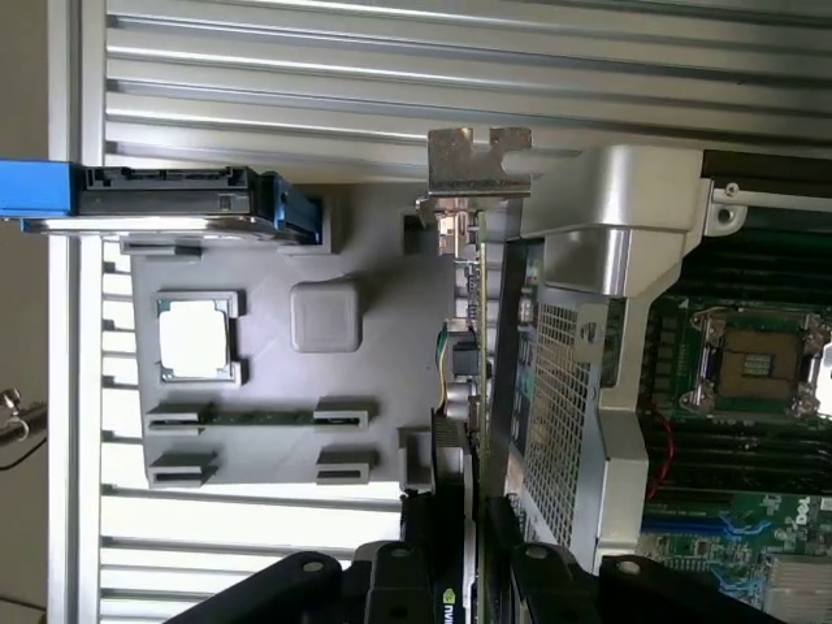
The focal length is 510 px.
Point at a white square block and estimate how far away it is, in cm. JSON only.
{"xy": [325, 306], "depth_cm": 21.0}
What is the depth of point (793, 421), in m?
0.350
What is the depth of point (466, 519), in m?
0.131
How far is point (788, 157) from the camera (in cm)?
18.5
